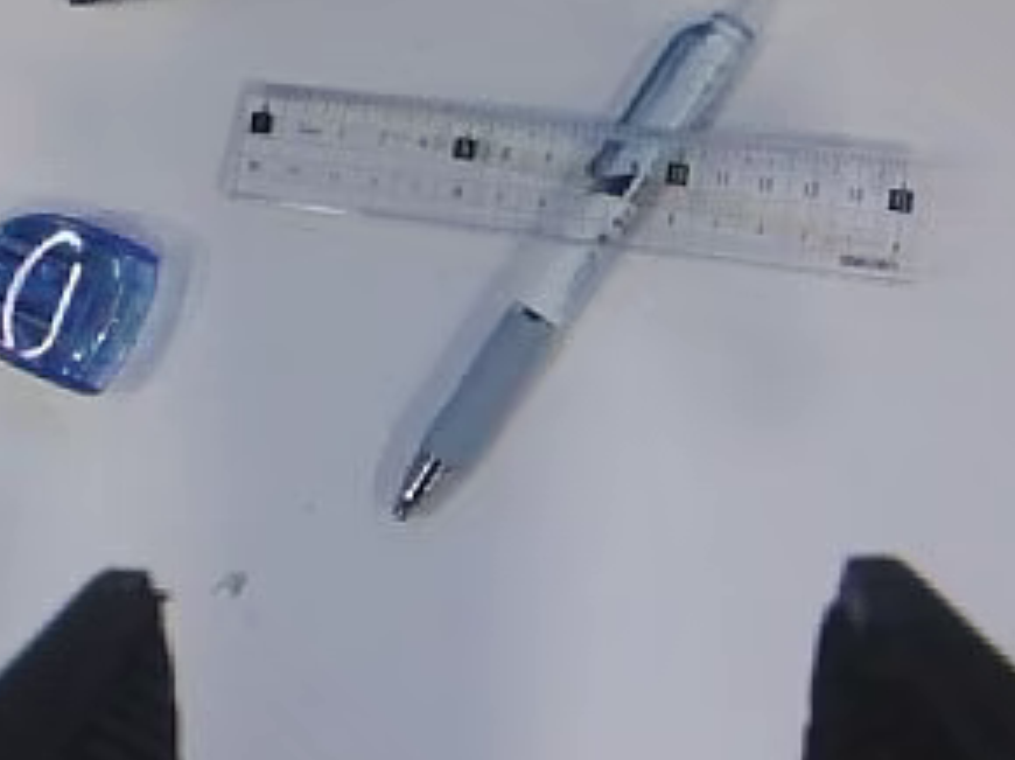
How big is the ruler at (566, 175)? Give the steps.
Actual size ≈ 16.1 cm
Edges: (231, 138), (920, 215)
Size in pixels = √((920 − 231)² + (215 − 138)²) = 693 px
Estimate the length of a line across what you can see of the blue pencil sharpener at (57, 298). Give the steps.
Actual size ≈ 3.7 cm
Edges: (33, 374), (85, 217)
Size in pixels = √((85 − 33)² + (374 − 217)²) = 165 px
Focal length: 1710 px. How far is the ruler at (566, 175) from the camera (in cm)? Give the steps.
Depth = focal length × actual size ÷ size in pixels = 1710 × 16.1 ÷ 693 = 39.7 cm
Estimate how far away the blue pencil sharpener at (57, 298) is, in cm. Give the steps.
Depth = focal length × actual size ÷ size in pixels = 1710 × 3.7 ÷ 165 = 38.3 cm
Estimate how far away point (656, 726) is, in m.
0.38
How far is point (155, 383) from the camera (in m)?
0.40
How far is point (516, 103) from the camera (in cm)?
40.4
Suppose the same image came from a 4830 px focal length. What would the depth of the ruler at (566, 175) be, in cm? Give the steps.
Depth = focal length × actual size ÷ size in pixels = 4830 × 16.1 ÷ 693 = 112.2 cm
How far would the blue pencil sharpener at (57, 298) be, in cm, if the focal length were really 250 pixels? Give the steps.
Depth = focal length × actual size ÷ size in pixels = 250 × 3.7 ÷ 165 = 5.6 cm
